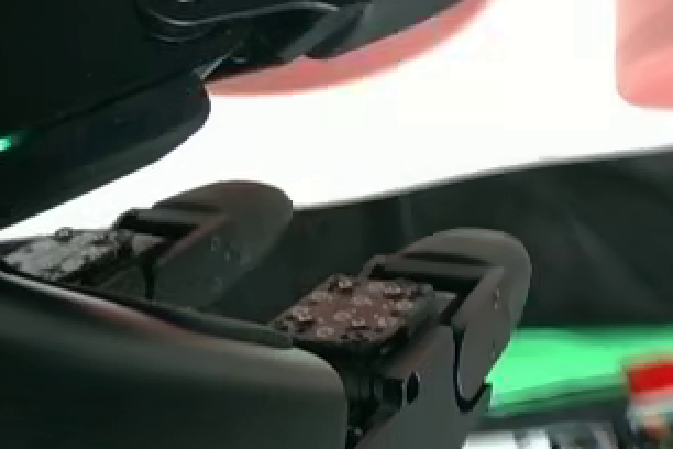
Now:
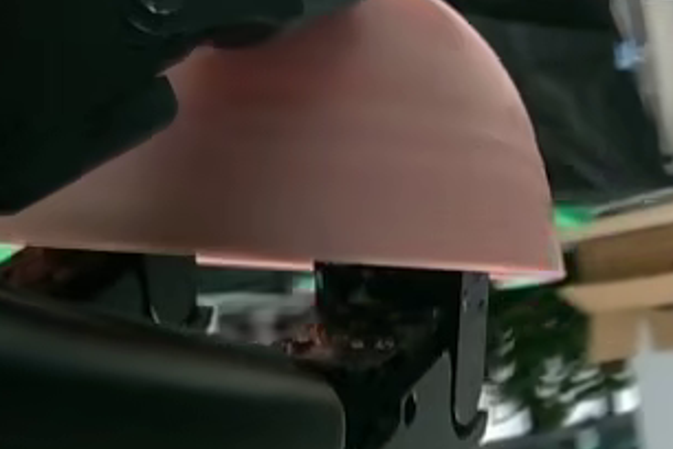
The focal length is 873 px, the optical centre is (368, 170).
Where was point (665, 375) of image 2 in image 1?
out of view
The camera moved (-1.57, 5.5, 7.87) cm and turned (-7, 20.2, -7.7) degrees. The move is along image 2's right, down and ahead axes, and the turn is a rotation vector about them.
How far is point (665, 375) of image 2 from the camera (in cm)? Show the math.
Same point in image 1: out of view, so can't triangulate
Depth ≈ 224.1 cm
